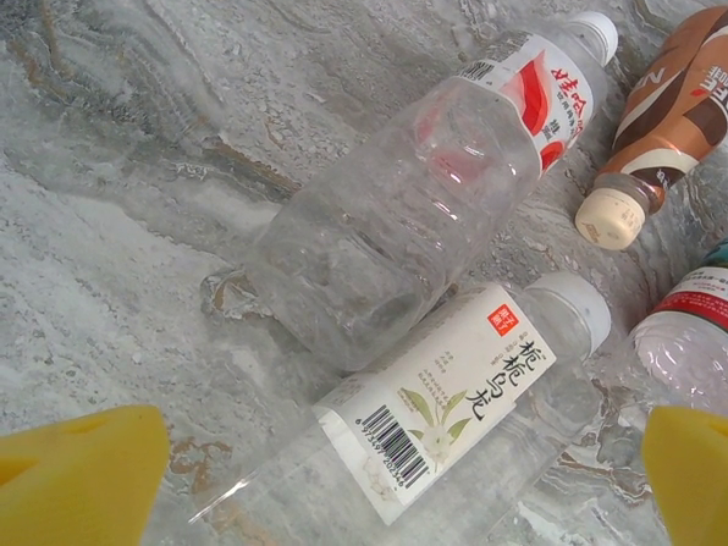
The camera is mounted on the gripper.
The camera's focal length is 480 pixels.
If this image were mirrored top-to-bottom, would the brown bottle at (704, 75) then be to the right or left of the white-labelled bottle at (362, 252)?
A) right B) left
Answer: A
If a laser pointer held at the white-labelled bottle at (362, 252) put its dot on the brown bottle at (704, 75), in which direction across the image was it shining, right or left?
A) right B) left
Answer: A
